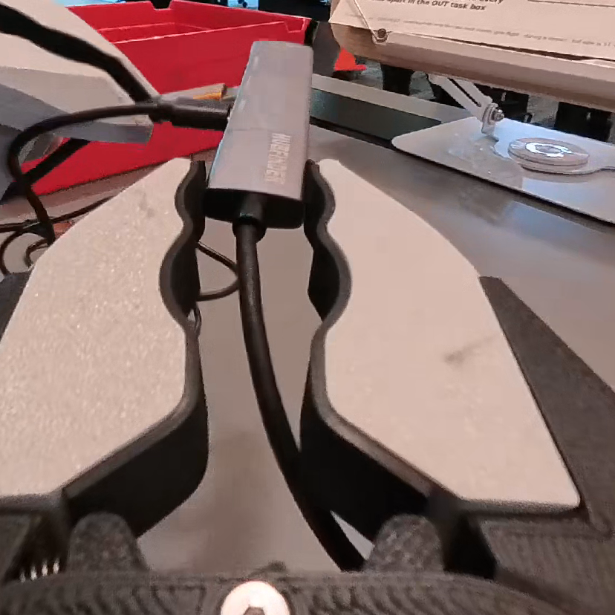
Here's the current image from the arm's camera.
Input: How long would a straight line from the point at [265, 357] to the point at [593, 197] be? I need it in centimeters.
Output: 41.3 cm
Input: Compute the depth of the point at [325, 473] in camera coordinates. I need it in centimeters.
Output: 8.0 cm
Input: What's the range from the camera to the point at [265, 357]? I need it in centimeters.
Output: 11.0 cm
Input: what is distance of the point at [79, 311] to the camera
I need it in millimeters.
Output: 85 mm
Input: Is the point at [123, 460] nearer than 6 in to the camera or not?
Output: yes
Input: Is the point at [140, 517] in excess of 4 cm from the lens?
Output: yes
